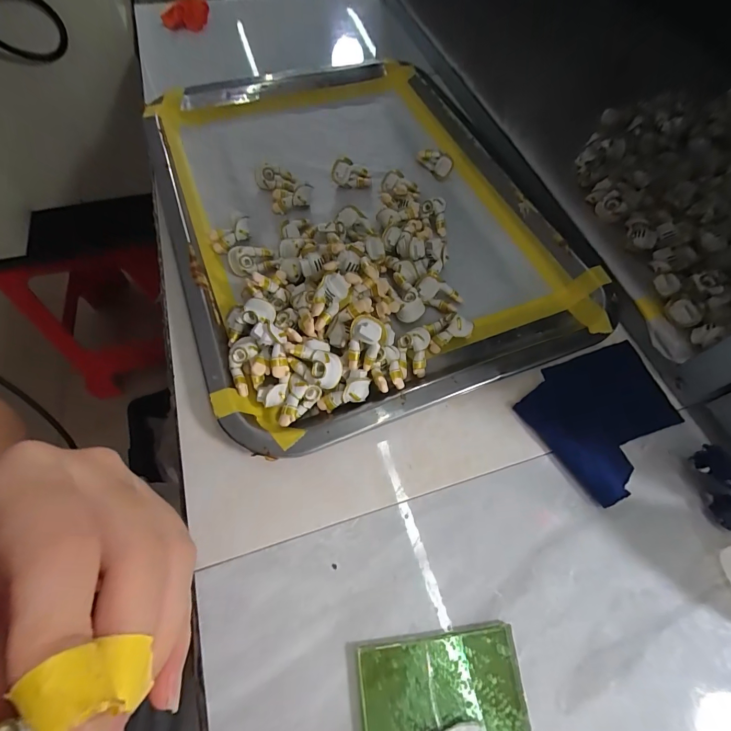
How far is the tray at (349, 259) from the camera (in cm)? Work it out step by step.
Opposite edges: (204, 380), (610, 279)
Physical span ≈ 30.5 cm
Span in the image = √((610 − 204)² + (380 − 279)²) = 418 px
Focal length ≈ 380 px
Depth = focal length × physical span ÷ span in the image = 380 × 30.5 ÷ 418 = 27.7 cm
